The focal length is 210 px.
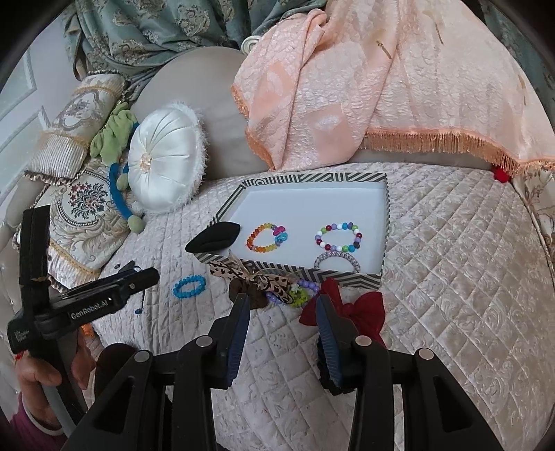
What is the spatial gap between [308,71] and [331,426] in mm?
644

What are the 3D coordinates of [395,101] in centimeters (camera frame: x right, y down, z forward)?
(24.1, -29.9, 31.8)

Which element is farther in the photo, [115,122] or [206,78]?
[115,122]

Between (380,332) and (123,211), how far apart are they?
85.2cm

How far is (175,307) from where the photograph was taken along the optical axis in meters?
0.336

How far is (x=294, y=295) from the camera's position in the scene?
0.268m

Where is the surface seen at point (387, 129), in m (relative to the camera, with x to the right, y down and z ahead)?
(0.232, -0.251, 0.367)

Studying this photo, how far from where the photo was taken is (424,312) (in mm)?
204

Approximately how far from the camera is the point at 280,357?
22.9 centimetres

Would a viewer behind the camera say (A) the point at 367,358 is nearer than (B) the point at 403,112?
Yes

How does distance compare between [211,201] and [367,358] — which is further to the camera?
[211,201]

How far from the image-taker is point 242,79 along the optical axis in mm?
451

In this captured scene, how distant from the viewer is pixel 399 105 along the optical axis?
319mm

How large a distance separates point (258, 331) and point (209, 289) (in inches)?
5.07

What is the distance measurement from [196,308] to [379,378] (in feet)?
1.059

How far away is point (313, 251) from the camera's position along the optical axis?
1.070 ft

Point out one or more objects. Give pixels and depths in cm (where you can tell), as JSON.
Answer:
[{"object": "blue bead bracelet", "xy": [176, 288]}, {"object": "multicolour bead bracelet", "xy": [319, 237]}, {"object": "striped tray", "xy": [312, 177], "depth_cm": 42.2}, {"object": "rainbow bracelet", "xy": [251, 239]}, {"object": "red bow", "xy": [364, 308], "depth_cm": 20.9}]

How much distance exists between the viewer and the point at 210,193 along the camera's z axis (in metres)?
0.621
